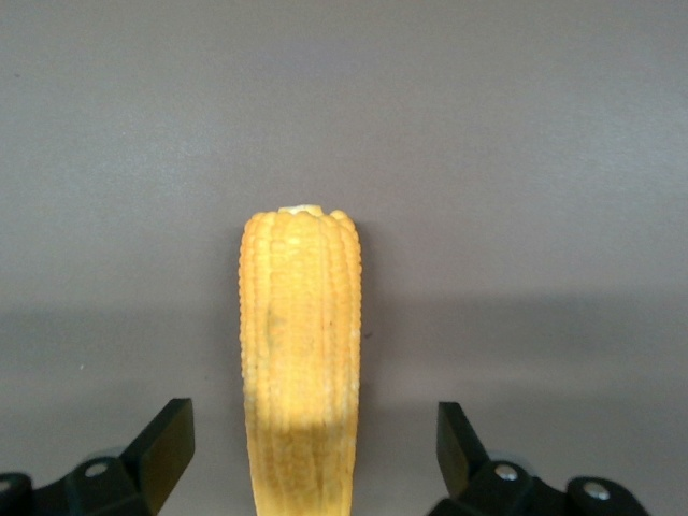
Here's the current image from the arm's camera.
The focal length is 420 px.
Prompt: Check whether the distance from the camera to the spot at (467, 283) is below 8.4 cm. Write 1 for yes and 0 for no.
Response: 0

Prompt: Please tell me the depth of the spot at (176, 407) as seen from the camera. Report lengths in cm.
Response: Around 14 cm.

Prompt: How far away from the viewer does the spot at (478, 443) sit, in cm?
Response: Around 12 cm.

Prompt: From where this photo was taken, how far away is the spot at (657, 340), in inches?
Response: Around 8 in.

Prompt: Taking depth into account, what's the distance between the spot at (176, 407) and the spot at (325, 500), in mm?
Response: Around 73 mm.

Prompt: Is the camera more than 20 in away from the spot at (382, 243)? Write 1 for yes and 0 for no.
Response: 0

